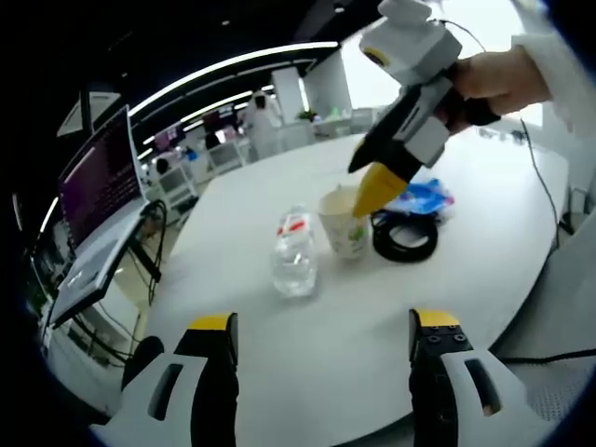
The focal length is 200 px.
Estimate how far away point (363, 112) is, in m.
2.808
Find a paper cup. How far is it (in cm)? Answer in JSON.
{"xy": [346, 232], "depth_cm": 23.8}
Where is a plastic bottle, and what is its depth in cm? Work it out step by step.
Pixel: (294, 256)
Endpoints: (273, 251), (314, 251)
Apparent size = 314 - 273 = 41 px
Real size: about 5.4 cm
Depth = focal length * real size / apparent size = 200 * 5.4 / 41 = 26.3 cm
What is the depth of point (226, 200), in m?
0.606
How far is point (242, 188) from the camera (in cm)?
67.4
